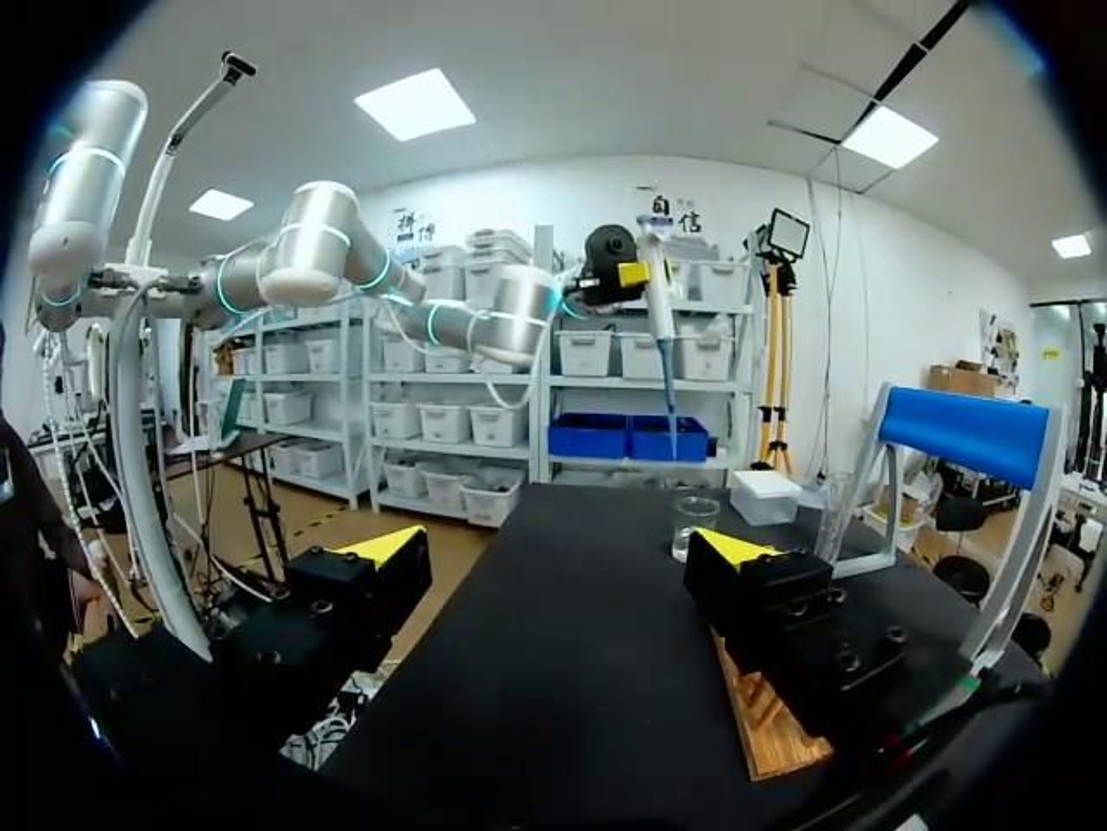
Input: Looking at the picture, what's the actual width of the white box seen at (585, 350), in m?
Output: 0.25 m
